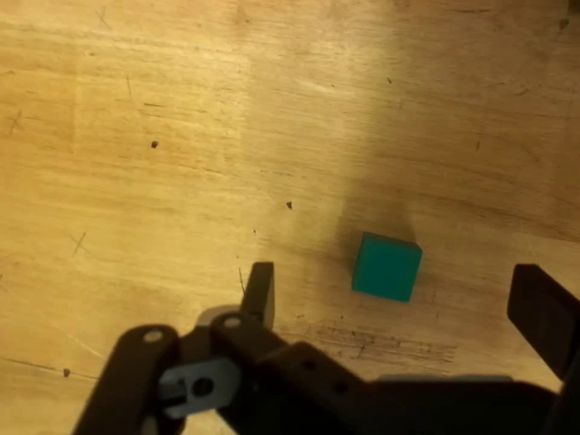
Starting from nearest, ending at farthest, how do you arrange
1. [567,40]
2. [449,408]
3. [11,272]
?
1. [449,408]
2. [567,40]
3. [11,272]

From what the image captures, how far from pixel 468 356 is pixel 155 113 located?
250mm

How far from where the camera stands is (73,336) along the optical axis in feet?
1.015

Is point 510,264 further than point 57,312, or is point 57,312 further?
point 57,312

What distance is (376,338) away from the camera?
28.3 cm

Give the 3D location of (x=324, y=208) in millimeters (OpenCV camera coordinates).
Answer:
(22, -5, 275)

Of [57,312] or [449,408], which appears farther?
[57,312]

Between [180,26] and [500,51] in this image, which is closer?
[500,51]

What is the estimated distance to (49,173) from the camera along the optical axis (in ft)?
0.966

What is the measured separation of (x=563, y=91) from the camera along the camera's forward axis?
24.8cm

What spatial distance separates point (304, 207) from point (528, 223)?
5.34 inches

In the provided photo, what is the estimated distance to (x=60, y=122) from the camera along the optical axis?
0.289m

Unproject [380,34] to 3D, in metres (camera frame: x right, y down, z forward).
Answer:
(0.053, -0.107, 0.257)

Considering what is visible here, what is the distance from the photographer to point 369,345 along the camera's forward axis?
284 mm

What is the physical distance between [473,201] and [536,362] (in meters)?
0.111

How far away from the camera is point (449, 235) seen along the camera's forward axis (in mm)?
268

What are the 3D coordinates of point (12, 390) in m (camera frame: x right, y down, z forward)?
(-0.194, 0.122, 0.321)

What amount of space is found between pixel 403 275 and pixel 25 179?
248 millimetres

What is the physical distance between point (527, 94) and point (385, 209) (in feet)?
0.344

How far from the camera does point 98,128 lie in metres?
0.286

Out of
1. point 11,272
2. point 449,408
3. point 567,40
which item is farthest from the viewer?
point 11,272

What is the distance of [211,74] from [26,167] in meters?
0.136

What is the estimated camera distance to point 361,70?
10.27 inches
